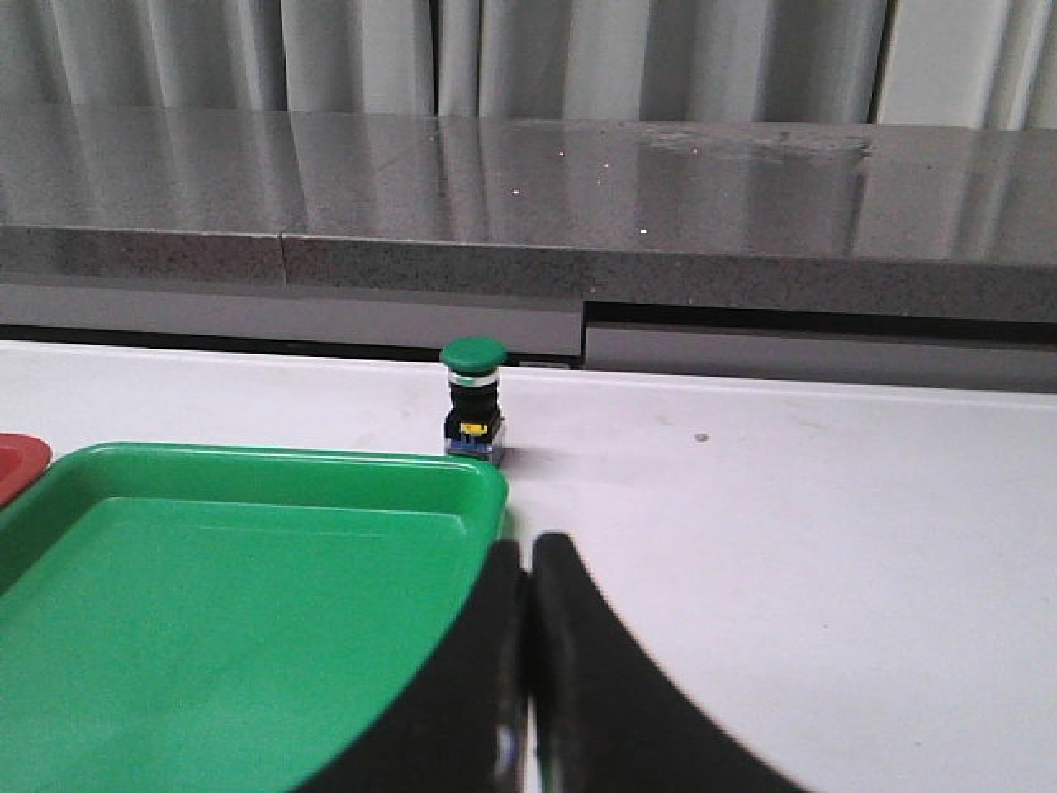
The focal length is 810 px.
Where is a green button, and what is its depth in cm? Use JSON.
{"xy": [474, 354], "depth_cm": 45.7}
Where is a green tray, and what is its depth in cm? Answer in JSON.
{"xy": [218, 612], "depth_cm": 37.4}
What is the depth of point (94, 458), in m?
0.450
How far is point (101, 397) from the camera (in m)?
0.578
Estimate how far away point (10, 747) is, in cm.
30.7
